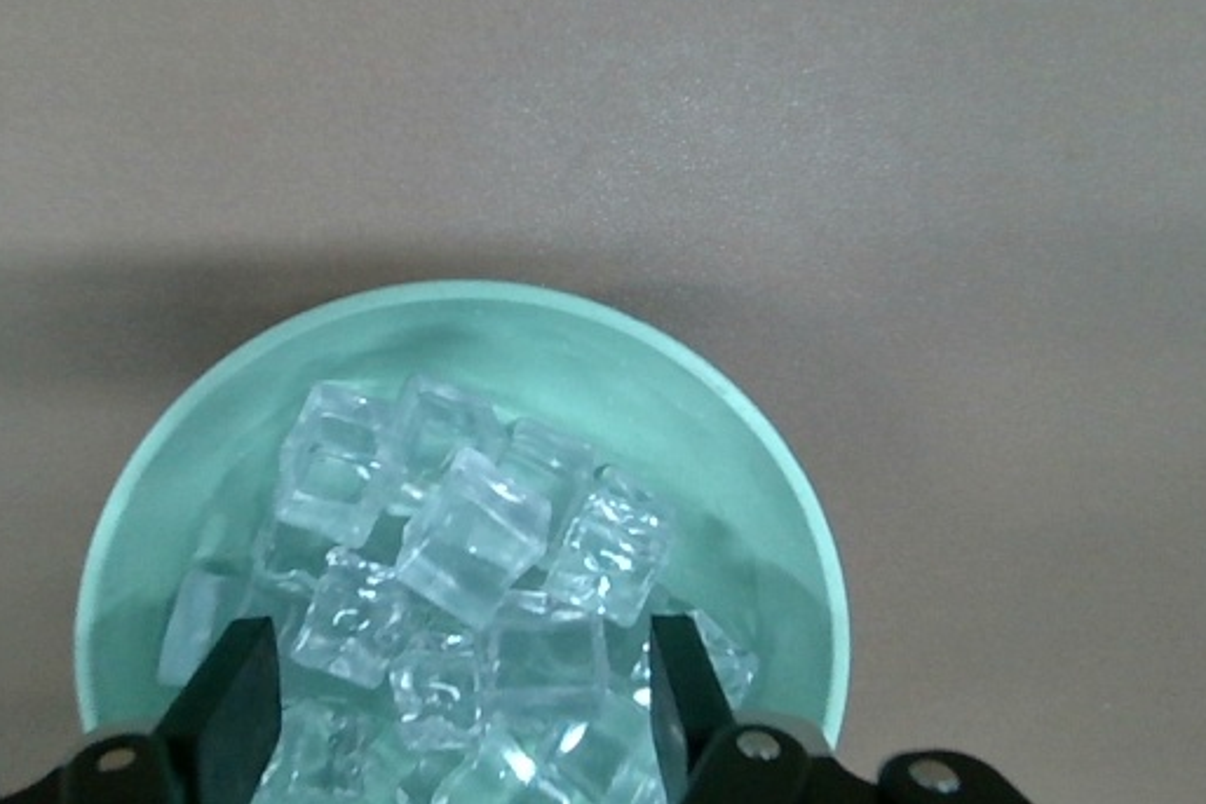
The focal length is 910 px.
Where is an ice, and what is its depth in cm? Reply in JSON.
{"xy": [477, 533], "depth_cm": 17.3}
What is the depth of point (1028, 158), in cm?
19.8
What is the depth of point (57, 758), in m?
0.207
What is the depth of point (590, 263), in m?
0.198
